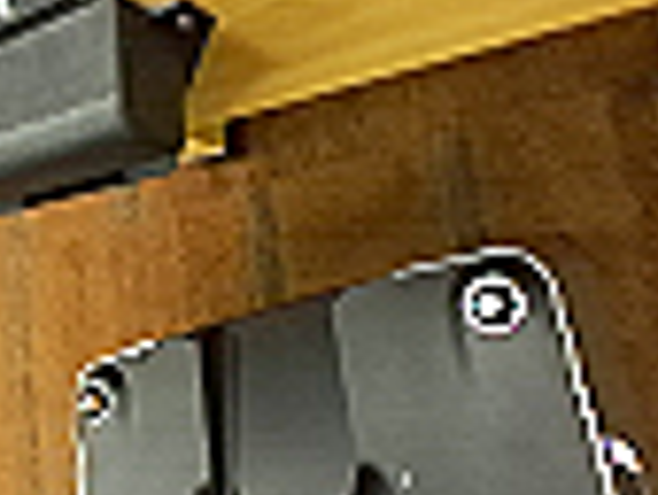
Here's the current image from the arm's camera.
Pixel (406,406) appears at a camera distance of 0.68 m.
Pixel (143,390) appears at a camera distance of 0.86 m.
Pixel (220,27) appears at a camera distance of 0.28 m.
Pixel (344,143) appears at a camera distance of 1.07 m.
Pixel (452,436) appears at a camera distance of 0.65 m.
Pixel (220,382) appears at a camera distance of 0.83 m.
